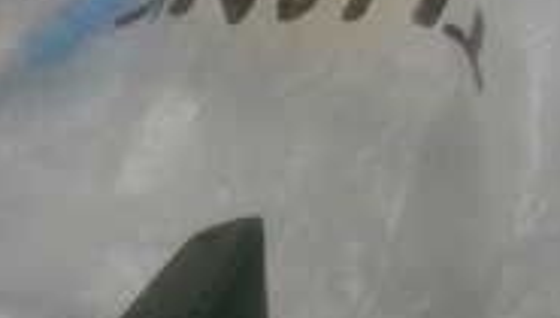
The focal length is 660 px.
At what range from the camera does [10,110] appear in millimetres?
218

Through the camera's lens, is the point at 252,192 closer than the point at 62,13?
Yes

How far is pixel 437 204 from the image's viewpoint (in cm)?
18.1

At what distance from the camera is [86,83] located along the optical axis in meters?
0.22

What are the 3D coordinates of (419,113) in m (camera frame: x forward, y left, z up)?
(0.194, -0.042, 0.014)

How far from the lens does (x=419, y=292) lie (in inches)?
6.70

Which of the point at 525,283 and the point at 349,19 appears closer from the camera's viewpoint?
the point at 525,283

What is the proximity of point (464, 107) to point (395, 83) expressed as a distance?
0.02 metres

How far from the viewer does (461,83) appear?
19.8cm

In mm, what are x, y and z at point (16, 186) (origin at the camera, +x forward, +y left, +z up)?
(204, 74, -8)

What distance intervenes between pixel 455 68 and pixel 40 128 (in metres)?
0.13

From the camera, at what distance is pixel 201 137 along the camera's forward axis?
0.20 meters

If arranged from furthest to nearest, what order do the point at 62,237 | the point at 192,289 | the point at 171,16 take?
the point at 171,16 > the point at 62,237 > the point at 192,289

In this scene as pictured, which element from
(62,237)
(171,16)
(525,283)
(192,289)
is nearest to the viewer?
(192,289)

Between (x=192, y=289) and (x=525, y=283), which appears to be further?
(x=525, y=283)

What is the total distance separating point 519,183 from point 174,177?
10.0 cm

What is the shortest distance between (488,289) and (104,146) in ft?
0.39

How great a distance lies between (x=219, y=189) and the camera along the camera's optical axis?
19.6 cm

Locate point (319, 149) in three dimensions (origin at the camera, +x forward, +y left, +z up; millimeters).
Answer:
(197, -12, 3)

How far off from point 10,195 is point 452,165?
127mm

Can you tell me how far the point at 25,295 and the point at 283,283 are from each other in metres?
0.07

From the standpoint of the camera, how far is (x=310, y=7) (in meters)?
0.22

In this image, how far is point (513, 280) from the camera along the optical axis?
0.556 ft
